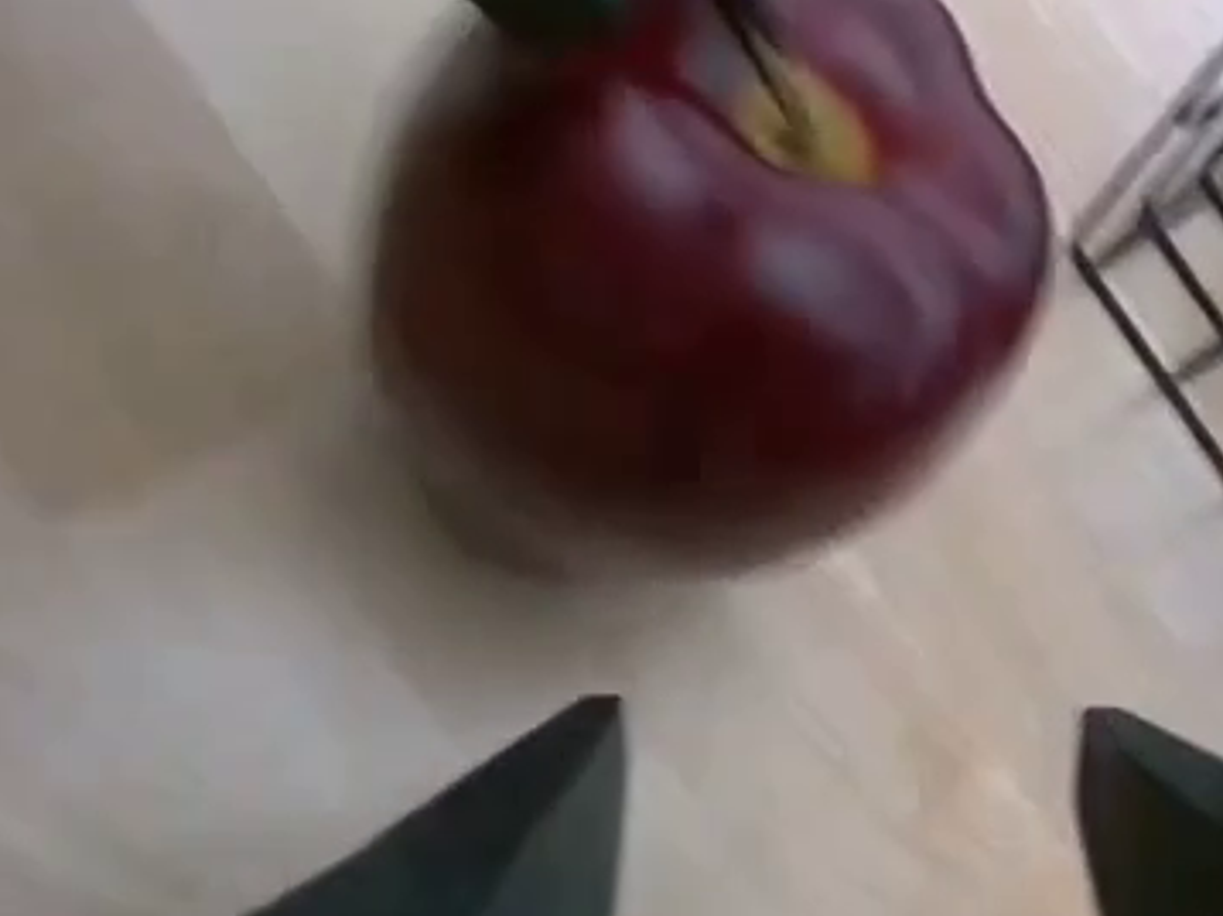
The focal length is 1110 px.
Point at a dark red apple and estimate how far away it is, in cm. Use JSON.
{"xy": [705, 295], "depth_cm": 9.5}
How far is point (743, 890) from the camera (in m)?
0.157
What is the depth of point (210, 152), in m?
0.157
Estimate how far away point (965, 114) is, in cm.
11.1
